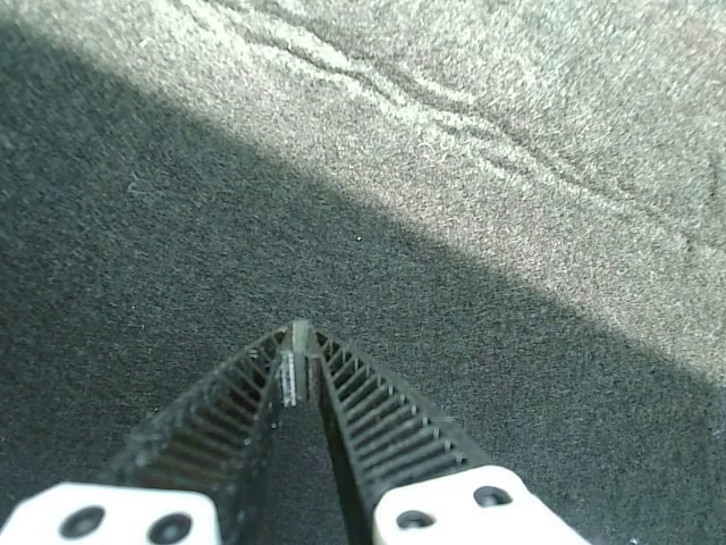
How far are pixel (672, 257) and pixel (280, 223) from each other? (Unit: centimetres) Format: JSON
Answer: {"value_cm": 13.8}
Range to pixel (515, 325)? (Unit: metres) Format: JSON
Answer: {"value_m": 0.186}
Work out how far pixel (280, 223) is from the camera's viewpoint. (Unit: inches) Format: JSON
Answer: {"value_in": 6.9}
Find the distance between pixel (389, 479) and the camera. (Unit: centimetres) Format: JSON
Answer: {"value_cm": 8.3}
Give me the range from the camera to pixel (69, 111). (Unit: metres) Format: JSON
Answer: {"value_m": 0.165}
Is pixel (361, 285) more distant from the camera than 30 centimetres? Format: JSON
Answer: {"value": false}
